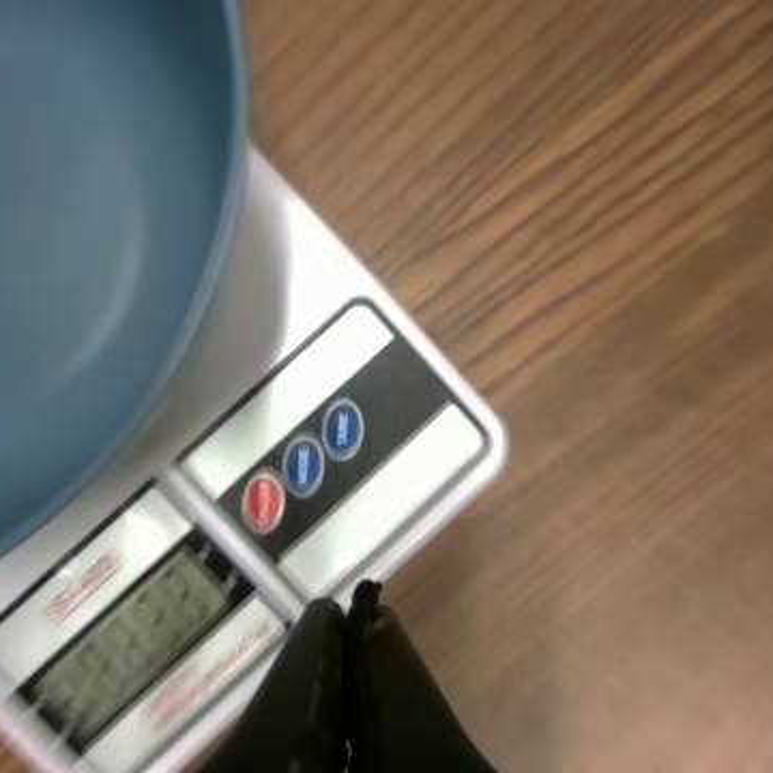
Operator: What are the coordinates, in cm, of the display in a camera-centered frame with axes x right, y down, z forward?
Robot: (-5.2, 6.0, 18.5)
